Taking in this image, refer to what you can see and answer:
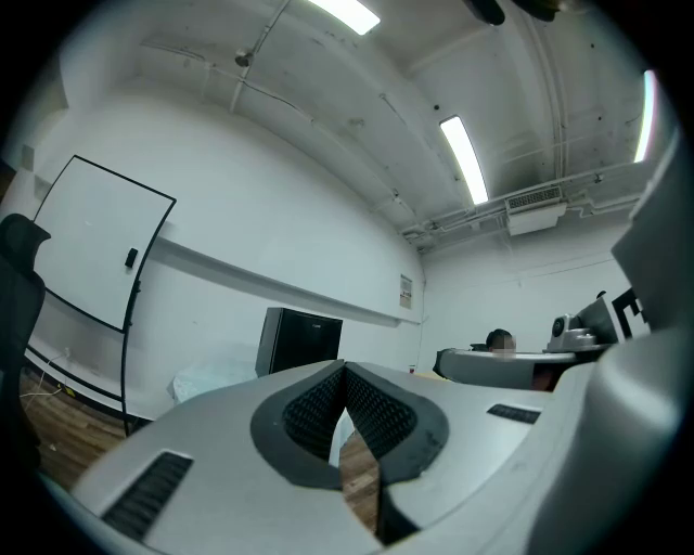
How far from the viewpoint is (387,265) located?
242.5 centimetres

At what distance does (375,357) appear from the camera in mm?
2115

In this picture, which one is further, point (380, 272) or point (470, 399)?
point (380, 272)

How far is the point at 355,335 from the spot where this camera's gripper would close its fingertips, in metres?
1.944

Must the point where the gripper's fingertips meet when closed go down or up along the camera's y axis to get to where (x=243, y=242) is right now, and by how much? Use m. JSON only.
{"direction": "up", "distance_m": 0.333}

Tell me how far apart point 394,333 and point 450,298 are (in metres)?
1.278

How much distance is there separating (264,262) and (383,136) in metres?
1.960

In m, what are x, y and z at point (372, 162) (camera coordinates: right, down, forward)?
(0.312, -1.459, 1.798)

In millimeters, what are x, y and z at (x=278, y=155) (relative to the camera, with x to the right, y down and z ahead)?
(-745, -1315, 1440)

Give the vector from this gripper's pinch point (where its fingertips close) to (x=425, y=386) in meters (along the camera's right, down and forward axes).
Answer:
(0.028, -0.003, -0.047)

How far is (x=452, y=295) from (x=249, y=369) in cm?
315.2

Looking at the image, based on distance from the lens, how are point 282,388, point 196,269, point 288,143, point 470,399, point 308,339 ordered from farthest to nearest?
point 288,143
point 196,269
point 308,339
point 282,388
point 470,399

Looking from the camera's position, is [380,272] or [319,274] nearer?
[319,274]

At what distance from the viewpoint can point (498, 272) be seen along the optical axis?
7.256 ft

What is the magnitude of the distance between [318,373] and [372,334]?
2192 millimetres

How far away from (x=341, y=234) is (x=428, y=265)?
7.384 ft

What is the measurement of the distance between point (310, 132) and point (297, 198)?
33.04 inches

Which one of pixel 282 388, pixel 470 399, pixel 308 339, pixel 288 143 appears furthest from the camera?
pixel 288 143

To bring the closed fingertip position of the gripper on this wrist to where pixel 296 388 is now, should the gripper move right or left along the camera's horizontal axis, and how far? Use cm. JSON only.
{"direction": "left", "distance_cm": 3.3}

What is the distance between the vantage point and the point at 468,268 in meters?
2.610

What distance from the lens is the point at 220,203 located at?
41.09 inches

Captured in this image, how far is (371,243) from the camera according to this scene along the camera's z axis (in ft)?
7.344

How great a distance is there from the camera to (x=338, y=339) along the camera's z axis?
1.004 meters

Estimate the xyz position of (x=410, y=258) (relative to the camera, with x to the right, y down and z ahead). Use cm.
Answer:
(119.3, -36.7, 298.8)

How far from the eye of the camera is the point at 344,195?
202.7cm

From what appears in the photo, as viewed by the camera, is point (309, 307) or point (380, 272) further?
point (380, 272)

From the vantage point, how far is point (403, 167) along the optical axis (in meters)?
1.912
